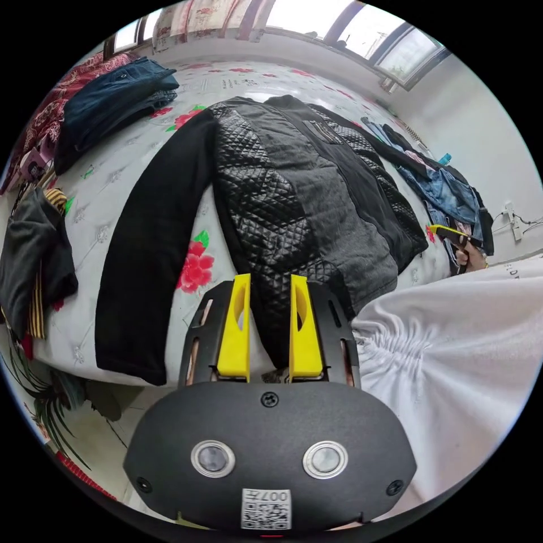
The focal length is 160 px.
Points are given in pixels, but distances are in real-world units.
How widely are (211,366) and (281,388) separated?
1.29 inches

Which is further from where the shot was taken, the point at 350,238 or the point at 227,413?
the point at 350,238

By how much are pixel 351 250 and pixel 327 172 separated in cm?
13.9

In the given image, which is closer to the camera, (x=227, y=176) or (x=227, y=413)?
(x=227, y=413)

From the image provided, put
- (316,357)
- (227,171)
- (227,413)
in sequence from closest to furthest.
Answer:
1. (227,413)
2. (316,357)
3. (227,171)

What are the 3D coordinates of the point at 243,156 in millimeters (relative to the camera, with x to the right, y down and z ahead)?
(-41, -167, 186)

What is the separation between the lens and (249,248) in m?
0.18

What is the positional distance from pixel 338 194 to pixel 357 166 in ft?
0.42

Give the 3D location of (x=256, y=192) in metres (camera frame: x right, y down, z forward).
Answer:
(-0.021, -0.110, 0.192)

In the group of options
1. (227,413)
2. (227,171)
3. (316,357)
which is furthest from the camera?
(227,171)

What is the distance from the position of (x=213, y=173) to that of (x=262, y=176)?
7.1 centimetres

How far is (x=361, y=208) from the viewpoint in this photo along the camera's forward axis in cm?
23.8

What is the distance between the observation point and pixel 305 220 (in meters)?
0.20

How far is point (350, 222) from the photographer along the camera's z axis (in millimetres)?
225

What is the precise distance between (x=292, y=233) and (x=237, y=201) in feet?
0.26

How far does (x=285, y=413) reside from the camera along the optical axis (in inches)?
1.63

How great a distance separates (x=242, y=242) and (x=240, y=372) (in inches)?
5.82

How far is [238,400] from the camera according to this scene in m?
0.04

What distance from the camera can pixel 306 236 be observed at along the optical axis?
0.645 ft

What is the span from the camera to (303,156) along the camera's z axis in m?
0.22

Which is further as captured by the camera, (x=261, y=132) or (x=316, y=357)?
(x=261, y=132)

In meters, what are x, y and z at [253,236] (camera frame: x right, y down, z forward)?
(-0.023, -0.046, 0.184)

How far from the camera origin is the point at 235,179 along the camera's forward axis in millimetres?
182
